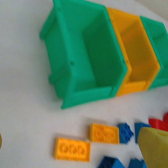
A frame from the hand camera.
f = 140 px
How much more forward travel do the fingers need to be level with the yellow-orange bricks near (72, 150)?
8.5 centimeters

